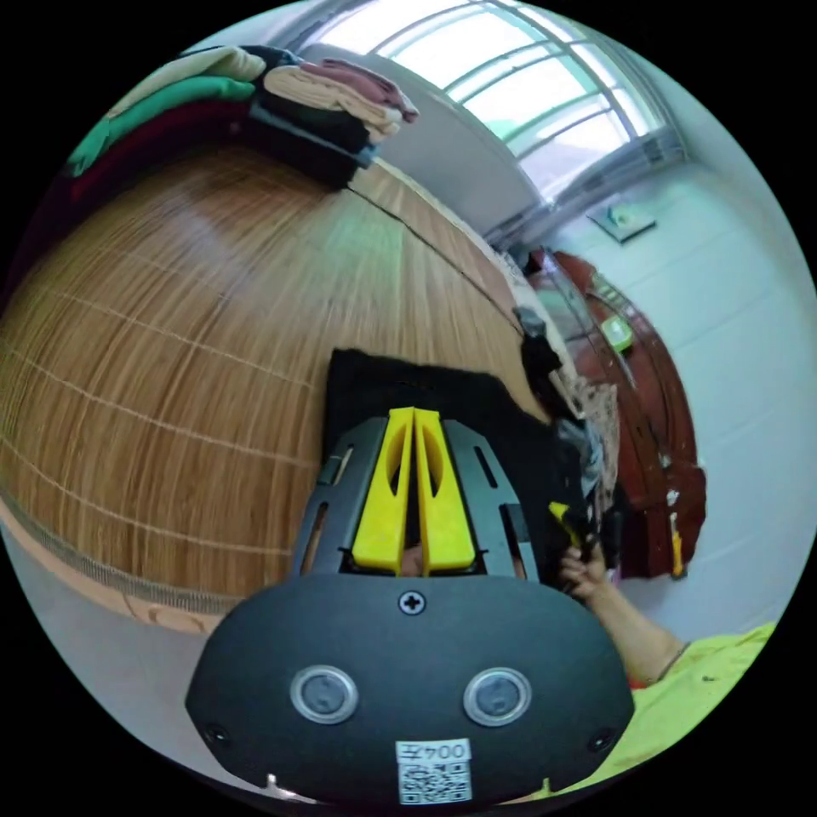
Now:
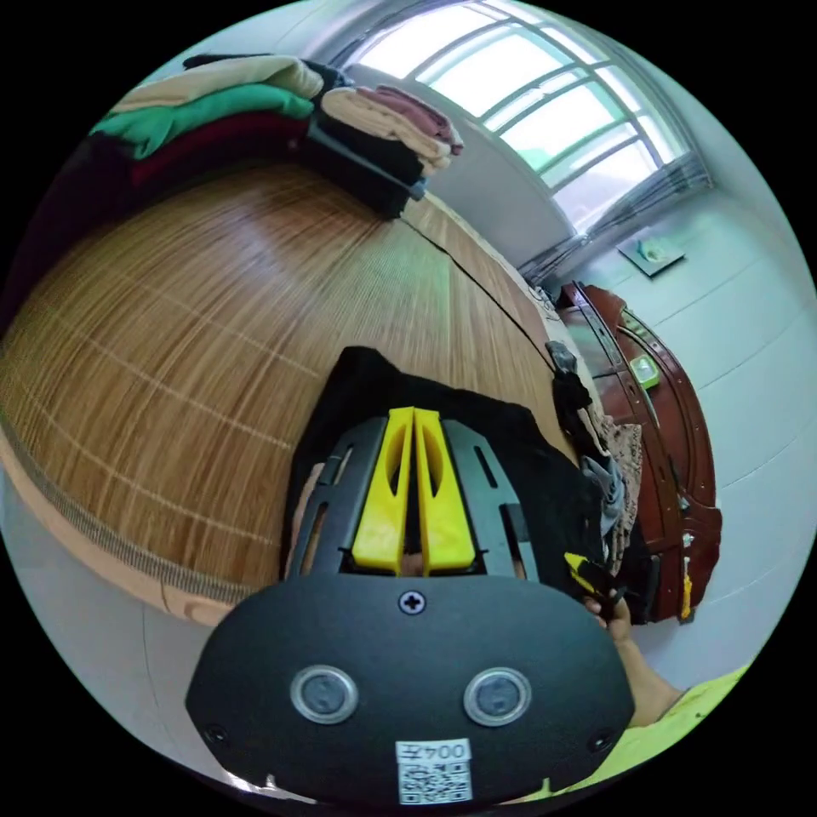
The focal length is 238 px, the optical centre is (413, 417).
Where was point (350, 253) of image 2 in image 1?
[286, 228]
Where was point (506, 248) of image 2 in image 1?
[469, 216]
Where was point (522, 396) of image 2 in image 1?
[487, 362]
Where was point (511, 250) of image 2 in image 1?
[474, 217]
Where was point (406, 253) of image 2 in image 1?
[352, 223]
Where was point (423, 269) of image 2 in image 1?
[371, 238]
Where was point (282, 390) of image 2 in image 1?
[205, 382]
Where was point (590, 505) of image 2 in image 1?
[568, 466]
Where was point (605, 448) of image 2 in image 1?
[580, 410]
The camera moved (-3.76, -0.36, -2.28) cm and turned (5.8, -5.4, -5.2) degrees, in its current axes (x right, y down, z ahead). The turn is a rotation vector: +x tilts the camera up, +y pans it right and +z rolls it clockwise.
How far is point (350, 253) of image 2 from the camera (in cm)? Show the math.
Same point in image 1: (286, 228)
Lens distortion: too large to triangulate
Depth by eye ≈ 34.0 cm
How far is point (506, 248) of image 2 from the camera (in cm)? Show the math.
Same point in image 1: (469, 216)
Lens distortion: too large to triangulate
Depth by eye ≈ 200.6 cm
